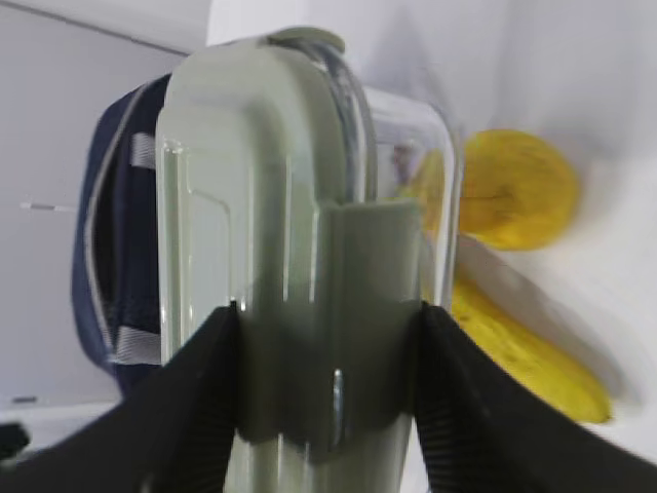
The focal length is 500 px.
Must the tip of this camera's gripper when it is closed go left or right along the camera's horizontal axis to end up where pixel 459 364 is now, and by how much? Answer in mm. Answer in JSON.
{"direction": "right", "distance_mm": 23}

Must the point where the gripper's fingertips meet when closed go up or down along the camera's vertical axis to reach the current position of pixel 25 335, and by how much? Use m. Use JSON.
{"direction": "down", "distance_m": 0.265}

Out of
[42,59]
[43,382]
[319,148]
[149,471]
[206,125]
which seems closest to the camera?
[149,471]

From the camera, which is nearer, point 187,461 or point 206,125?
point 187,461

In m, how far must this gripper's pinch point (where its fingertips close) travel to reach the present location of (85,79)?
1.164

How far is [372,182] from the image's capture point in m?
0.094

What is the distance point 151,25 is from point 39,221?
21.69 inches

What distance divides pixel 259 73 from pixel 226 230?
3.7 cm

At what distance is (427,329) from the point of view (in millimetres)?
102

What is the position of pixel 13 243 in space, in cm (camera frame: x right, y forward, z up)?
(-76.5, 122.7, -4.0)

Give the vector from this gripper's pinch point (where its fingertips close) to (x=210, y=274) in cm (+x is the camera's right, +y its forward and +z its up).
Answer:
(-3.0, 0.9, 1.3)

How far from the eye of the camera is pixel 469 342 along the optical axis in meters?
0.096

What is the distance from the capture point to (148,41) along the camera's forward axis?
1098 mm

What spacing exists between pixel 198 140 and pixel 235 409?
0.209ft

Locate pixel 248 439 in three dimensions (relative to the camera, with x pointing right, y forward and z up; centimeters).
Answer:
(-1.8, 11.0, -4.6)

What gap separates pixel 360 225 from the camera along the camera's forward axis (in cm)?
9.0

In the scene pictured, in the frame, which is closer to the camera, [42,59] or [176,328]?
[176,328]

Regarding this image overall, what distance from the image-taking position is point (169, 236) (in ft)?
0.503

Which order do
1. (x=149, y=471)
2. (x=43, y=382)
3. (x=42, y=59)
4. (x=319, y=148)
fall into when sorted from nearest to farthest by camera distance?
(x=149, y=471), (x=319, y=148), (x=42, y=59), (x=43, y=382)

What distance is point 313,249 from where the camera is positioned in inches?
3.54

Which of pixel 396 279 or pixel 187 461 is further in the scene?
pixel 396 279

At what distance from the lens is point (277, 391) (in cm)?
10.1

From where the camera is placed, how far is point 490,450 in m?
0.066

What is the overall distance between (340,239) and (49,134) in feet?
4.033

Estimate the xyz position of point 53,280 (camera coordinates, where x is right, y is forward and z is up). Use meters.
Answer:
(-0.717, 1.316, -0.138)

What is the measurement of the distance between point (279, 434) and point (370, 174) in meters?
0.056

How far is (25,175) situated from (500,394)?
1.302 metres
